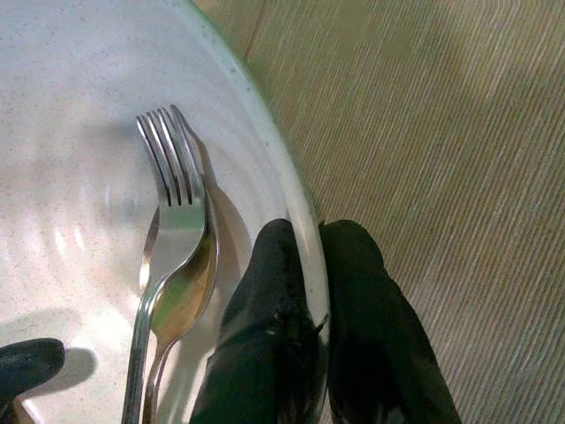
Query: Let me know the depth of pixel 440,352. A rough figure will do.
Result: 11 centimeters
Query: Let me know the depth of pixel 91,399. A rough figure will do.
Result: 13 centimeters
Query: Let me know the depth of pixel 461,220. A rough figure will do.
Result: 12 centimeters
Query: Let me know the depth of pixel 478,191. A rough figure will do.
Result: 12 centimeters
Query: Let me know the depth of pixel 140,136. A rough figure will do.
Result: 13 centimeters
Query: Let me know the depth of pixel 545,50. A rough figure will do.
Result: 11 centimeters
